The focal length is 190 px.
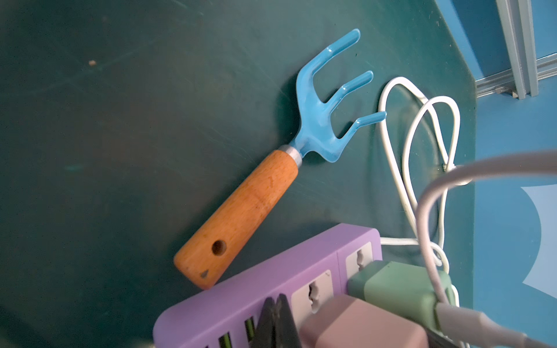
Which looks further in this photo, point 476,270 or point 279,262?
point 476,270

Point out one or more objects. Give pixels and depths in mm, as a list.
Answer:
- purple power strip [256,286]: 97 mm
- wooden handle [240,216]: 96 mm

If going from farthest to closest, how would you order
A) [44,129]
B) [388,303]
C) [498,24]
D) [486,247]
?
[486,247], [498,24], [388,303], [44,129]

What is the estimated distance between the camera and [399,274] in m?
0.120

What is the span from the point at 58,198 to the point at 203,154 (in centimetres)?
5.7

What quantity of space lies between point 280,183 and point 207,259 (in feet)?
0.168

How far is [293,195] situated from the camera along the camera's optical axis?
14.1cm

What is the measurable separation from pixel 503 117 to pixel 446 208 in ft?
1.100

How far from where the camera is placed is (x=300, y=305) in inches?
3.94

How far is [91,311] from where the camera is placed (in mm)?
79

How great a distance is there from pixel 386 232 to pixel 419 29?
264mm

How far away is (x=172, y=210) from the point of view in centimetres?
9.6

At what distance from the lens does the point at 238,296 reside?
0.092 metres

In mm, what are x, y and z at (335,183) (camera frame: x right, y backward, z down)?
(52, -168, -4)

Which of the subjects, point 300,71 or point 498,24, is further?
point 498,24

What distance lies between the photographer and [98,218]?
0.264 ft

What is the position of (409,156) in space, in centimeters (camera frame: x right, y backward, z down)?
(17.5, -25.4, -4.0)

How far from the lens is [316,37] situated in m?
0.151
